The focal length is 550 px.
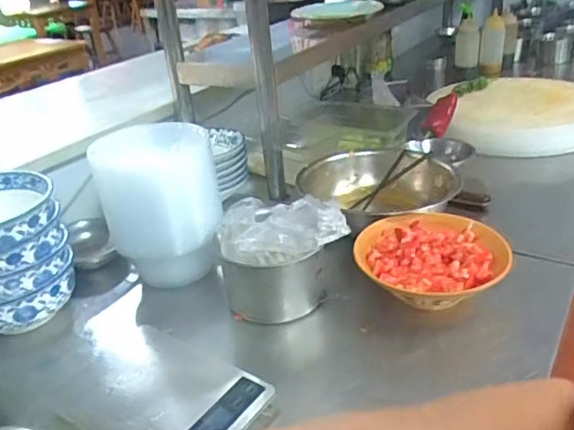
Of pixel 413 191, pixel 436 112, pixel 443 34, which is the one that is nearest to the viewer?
pixel 413 191

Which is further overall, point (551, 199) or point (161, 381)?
point (551, 199)

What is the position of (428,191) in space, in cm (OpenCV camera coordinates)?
(26.6, -4.4, 102.8)

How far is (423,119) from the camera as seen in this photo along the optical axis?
1186 millimetres

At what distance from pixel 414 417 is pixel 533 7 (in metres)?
2.288

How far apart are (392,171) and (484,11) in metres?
1.104

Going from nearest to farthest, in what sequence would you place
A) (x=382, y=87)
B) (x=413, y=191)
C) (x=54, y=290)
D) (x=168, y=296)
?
1. (x=54, y=290)
2. (x=168, y=296)
3. (x=413, y=191)
4. (x=382, y=87)

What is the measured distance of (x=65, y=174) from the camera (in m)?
1.001

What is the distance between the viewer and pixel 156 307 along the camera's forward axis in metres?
0.854

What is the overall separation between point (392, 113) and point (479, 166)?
0.758ft

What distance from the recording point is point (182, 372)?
0.808 metres

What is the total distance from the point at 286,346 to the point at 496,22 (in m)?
1.604

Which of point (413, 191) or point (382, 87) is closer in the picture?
point (413, 191)

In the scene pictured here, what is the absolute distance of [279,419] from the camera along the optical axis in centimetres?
60.8

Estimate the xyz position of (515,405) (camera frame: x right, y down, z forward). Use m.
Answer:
(0.128, 0.107, 0.307)

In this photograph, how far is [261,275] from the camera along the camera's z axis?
0.733 m

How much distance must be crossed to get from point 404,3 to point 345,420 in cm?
144.2

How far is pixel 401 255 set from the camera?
30.43 inches

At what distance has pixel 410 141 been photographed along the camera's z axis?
1167mm

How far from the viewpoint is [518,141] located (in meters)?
1.160

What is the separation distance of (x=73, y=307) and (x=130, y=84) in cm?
83.0

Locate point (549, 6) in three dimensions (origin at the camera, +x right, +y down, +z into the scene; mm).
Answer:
(1128, -895, 2354)
